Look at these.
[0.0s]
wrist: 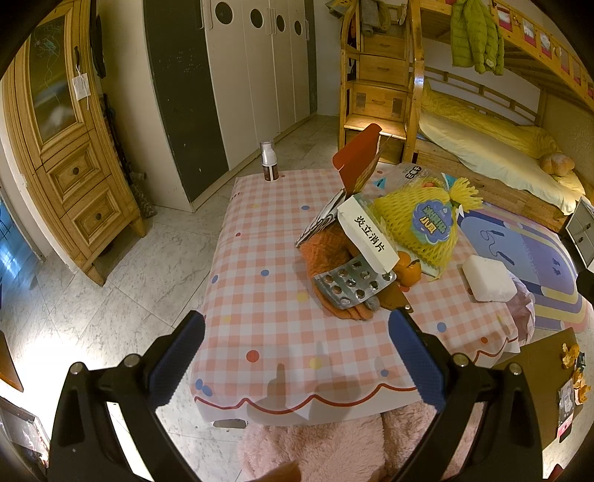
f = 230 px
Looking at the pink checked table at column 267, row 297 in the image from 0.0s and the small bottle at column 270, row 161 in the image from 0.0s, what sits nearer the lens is the pink checked table.
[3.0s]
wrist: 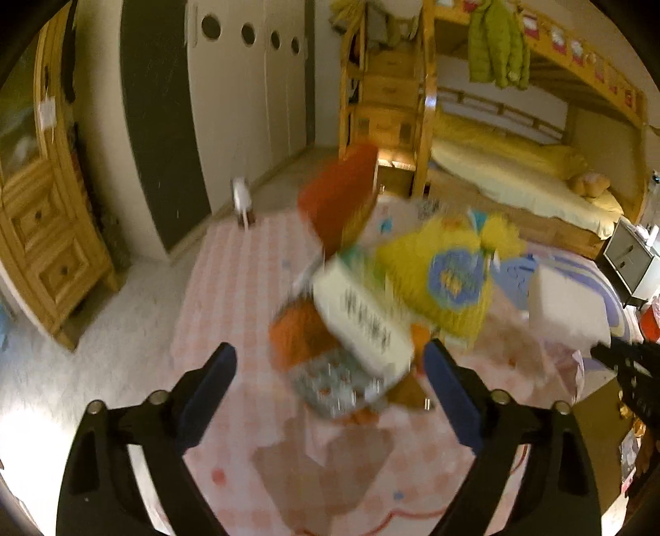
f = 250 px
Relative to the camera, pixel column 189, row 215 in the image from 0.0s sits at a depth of 115.8cm.
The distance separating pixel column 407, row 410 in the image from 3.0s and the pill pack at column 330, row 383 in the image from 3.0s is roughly 7.7cm.
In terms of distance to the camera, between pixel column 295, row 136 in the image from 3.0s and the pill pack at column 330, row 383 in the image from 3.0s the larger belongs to pixel column 295, row 136 in the image from 3.0s.
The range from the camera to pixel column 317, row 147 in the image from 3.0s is 249.8cm.
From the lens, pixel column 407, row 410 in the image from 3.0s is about 20.0cm away.
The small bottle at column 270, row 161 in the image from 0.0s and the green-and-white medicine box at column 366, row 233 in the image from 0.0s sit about 33.8cm from each other.
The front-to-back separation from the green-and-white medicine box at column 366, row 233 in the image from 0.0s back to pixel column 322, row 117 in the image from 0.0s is 222.3cm.
